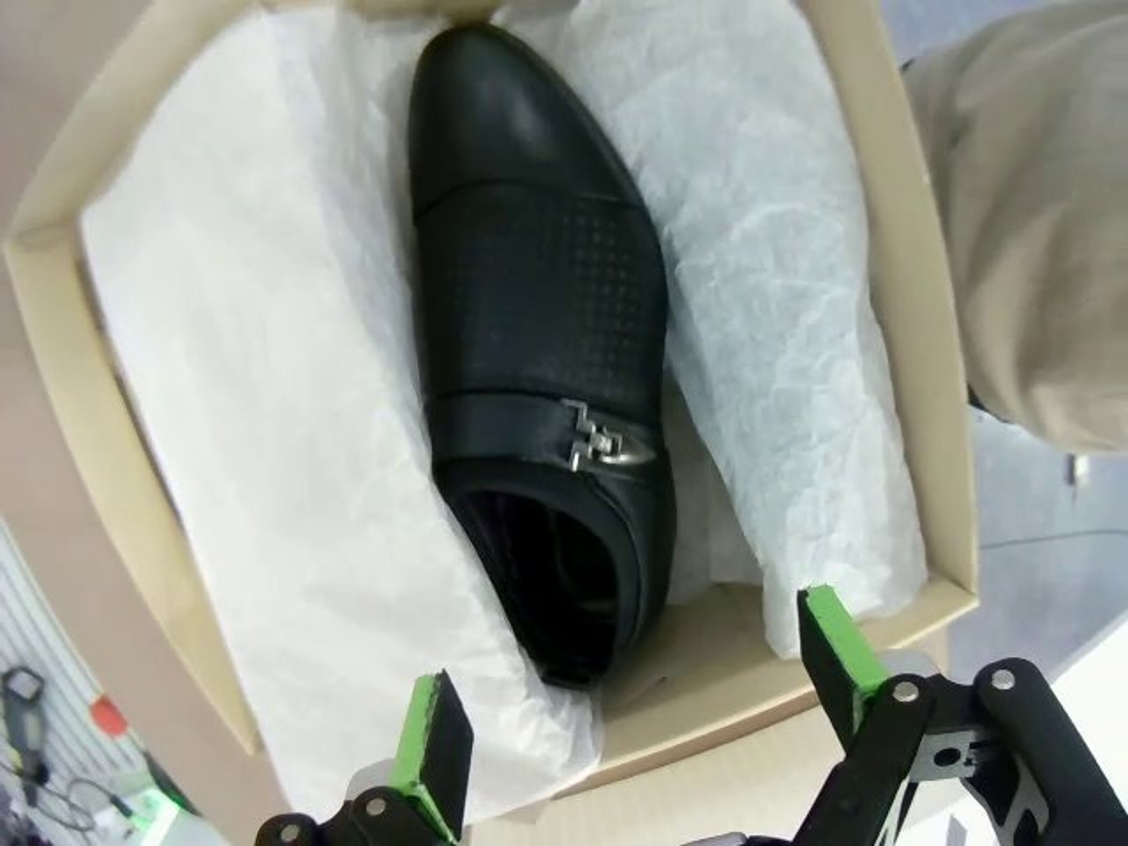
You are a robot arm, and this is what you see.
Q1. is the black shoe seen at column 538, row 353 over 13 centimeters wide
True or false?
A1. false

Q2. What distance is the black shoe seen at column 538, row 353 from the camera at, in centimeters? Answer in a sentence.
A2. The estimated depth of the black shoe seen at column 538, row 353 from the camera is 21.3 centimeters.

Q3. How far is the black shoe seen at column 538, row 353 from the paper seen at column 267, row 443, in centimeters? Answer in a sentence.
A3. The actual distance between the black shoe seen at column 538, row 353 and the paper seen at column 267, row 443 is close to 12.0 centimeters.

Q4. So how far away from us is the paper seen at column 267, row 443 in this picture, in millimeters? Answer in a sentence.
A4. Seen from the camera, the paper seen at column 267, row 443 lies at a depth of 241 millimeters.

